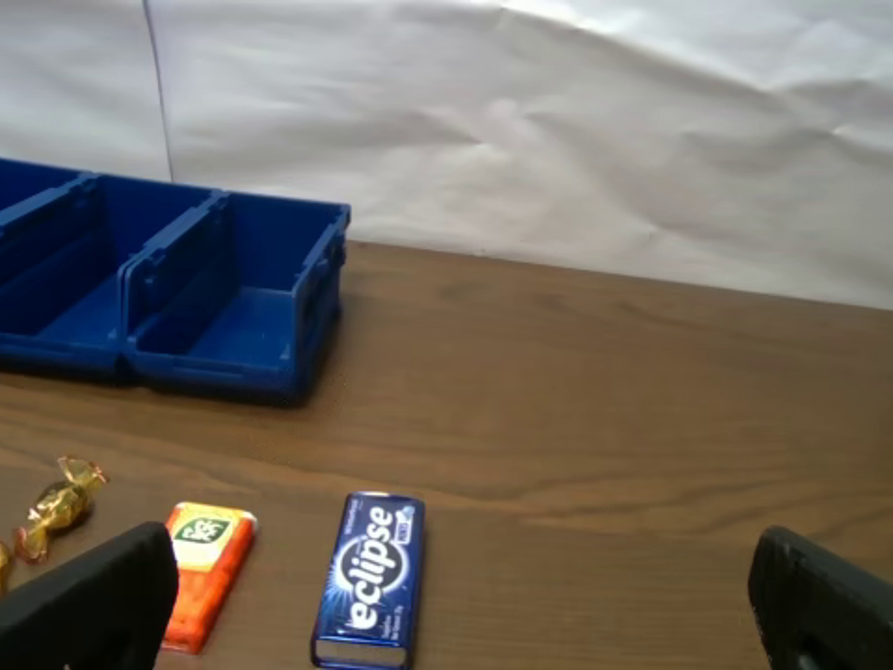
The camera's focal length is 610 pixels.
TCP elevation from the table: 6.6 inches
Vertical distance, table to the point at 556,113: 5.9 inches
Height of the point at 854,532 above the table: 0.0 inches
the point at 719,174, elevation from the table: 4.6 inches
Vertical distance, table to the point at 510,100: 6.2 inches
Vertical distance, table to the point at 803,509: 0.0 inches
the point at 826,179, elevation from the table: 5.0 inches
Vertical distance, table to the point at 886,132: 6.9 inches
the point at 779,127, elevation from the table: 6.5 inches
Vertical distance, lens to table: 9.6 inches
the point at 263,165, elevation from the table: 2.7 inches
